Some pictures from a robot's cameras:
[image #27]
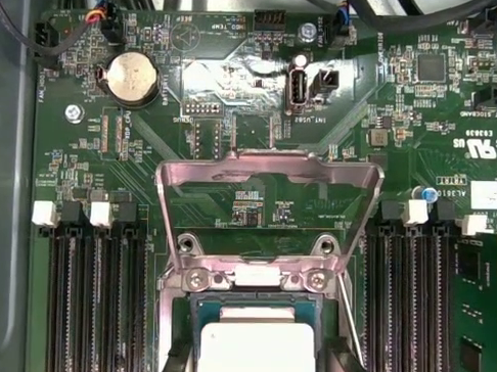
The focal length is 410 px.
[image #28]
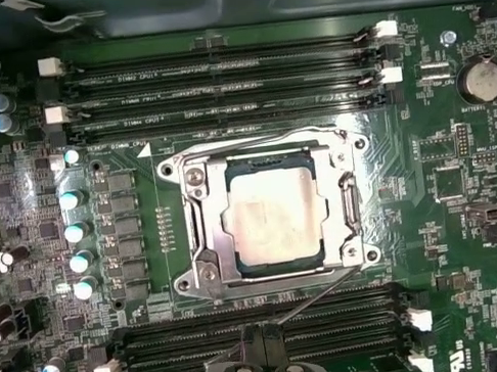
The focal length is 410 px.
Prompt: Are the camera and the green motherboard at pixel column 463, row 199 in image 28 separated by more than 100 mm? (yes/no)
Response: yes

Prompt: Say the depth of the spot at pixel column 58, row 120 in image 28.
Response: 167 mm

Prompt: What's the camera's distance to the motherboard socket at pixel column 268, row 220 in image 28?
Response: 192 mm

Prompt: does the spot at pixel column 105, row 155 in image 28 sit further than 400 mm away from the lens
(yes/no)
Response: no

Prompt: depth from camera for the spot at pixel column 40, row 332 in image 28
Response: 190 mm

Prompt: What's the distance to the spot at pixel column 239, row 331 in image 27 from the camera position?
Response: 151 mm

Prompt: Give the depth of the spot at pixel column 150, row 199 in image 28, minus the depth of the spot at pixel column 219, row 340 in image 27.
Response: 42 mm

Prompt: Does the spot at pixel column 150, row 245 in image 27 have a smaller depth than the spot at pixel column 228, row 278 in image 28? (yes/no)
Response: yes

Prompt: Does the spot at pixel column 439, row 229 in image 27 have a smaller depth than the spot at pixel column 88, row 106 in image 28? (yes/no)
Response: yes

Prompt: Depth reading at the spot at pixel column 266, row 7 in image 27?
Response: 183 mm

